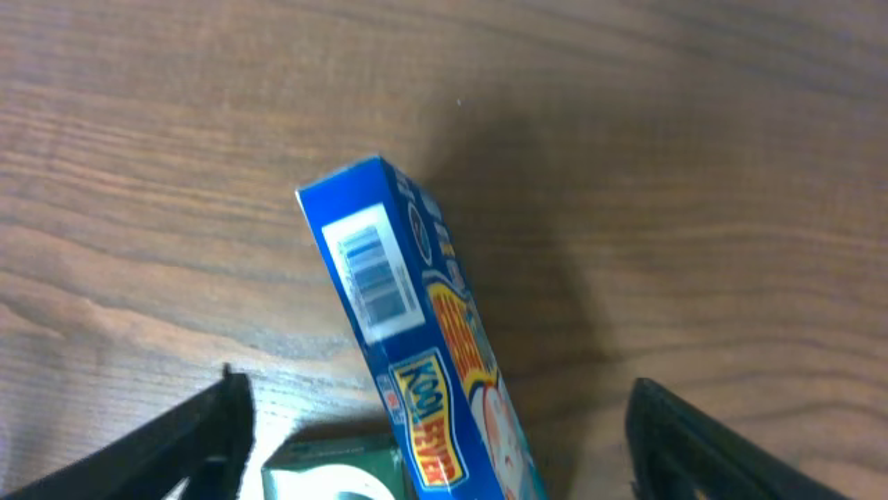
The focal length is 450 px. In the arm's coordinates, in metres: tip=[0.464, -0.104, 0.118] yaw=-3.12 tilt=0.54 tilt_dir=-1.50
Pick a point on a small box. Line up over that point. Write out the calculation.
Small box: at (380, 231)
Where the gripper would land: (442, 392)
Error right in the picture ≈ -0.017 m
Error up in the picture ≈ 0.042 m
Picture right, in the arm's axes = (cos(yaw), sin(yaw)) = (cos(-3.12), sin(-3.12)) = (-1.000, -0.022)
Picture up, in the arm's axes = (-sin(yaw), cos(yaw)) = (0.022, -1.000)
Move = error right × picture right + error up × picture up = -0.017 × (-1.000, -0.022) + 0.042 × (0.022, -1.000) = (0.018, -0.042) m
New position = tip + move = (0.464, -0.104) + (0.018, -0.042) = (0.482, -0.146) m
Distance to move = √(0.018² + (-0.042)²) = 0.046 m
Lined up before the move (within 0.02 m)? 0.046 ≥ 0.02, so no
